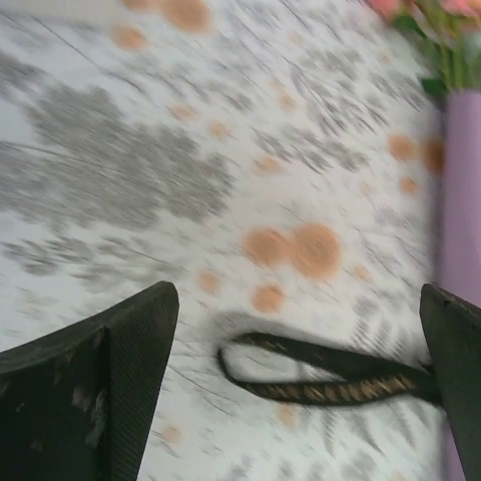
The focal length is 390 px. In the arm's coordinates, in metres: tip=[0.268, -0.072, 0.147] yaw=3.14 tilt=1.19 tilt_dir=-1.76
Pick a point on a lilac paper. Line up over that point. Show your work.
Lilac paper: pixel (468, 263)
Going straight down, the gripper lands at: (215, 319)
Gap right in the image ~ 0.191 m
Gap up in the image ~ 0.048 m
Image right, in the arm's axes = (cos(yaw), sin(yaw)) = (cos(3.14), sin(3.14)) = (-1.000, 0.002)
Image up, in the arm's axes = (-sin(yaw), cos(yaw)) = (-0.002, -1.000)
Move = gap right * image right + gap up * image up = 0.191 * (-1.000, 0.002) + 0.048 * (-0.002, -1.000) = (-0.191, -0.048) m
New position = tip + move = (0.268, -0.072) + (-0.191, -0.048) = (0.077, -0.120) m
Length of the move = sqrt((-0.191)**2 + (-0.048)**2) = 0.197 m
Lined up to begin with (within 0.02 m)? 0.197 >= 0.02, so no
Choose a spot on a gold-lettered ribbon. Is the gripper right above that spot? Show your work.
Gold-lettered ribbon: pixel (372, 378)
Going straight down, the gripper lands at: (215, 319)
Gap right in the image ~ 0.117 m
Gap up in the image ~ -0.040 m
Image right, in the arm's axes = (cos(yaw), sin(yaw)) = (cos(3.14), sin(3.14)) = (-1.000, 0.002)
Image up, in the arm's axes = (-sin(yaw), cos(yaw)) = (-0.002, -1.000)
Move = gap right * image right + gap up * image up = 0.117 * (-1.000, 0.002) + (-0.040) * (-0.002, -1.000) = (-0.117, 0.040) m
New position = tip + move = (0.268, -0.072) + (-0.117, 0.040) = (0.151, -0.032) m
Length of the move = sqrt((-0.117)**2 + 0.040**2) = 0.124 m
Lined up (within 0.02 m)? 0.124 >= 0.02, so no
